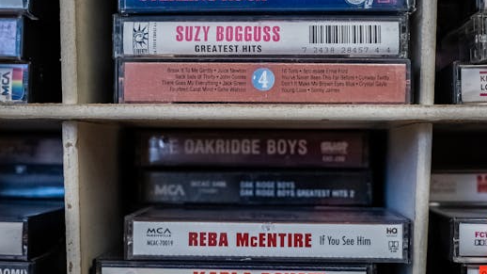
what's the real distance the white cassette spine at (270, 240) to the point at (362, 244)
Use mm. 35 mm
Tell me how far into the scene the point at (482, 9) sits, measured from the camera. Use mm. 265 mm
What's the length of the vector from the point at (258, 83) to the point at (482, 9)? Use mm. 86 mm
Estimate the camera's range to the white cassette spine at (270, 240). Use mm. 276 mm
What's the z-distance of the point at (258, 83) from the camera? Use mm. 268 mm
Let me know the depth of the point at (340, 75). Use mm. 267 mm
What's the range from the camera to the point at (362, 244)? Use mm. 272 mm
